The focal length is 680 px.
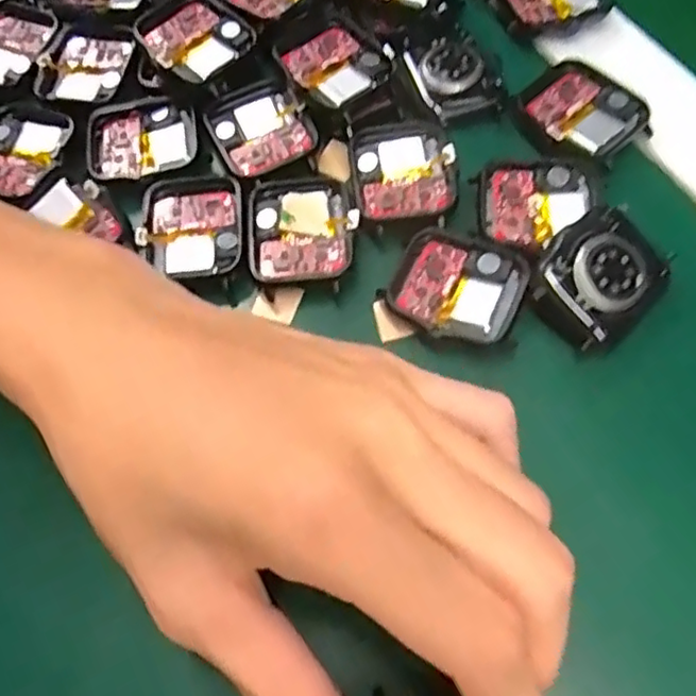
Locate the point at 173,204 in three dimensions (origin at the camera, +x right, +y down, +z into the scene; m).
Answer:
(-0.064, -0.053, 0.251)

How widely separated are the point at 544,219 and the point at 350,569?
0.15m

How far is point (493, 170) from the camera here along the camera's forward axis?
0.24 metres

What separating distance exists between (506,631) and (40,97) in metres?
0.26

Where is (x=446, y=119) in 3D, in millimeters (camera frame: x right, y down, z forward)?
(38, -89, 263)

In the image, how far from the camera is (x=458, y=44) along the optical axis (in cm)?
26.9

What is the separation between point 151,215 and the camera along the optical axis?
0.25 meters

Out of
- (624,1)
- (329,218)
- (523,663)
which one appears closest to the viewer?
(523,663)

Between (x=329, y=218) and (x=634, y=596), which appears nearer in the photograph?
(x=634, y=596)

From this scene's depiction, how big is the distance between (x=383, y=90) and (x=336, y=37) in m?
0.03

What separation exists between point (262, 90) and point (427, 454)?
0.586 feet

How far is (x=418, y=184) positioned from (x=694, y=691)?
7.33 inches

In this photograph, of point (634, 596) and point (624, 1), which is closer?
point (634, 596)

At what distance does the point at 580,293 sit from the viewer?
216 mm

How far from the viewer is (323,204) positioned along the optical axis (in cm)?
24.6

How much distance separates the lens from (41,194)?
0.824ft

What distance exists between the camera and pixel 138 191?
0.25 m

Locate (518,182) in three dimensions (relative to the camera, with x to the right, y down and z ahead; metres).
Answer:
(0.061, -0.059, 0.243)

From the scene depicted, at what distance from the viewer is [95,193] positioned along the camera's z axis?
0.25m

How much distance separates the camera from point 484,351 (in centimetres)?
21.9

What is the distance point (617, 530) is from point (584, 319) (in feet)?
0.23

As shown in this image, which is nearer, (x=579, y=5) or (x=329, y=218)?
(x=329, y=218)

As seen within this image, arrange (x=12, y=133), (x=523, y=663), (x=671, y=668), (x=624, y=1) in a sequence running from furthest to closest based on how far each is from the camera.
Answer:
(x=624, y=1) → (x=12, y=133) → (x=671, y=668) → (x=523, y=663)
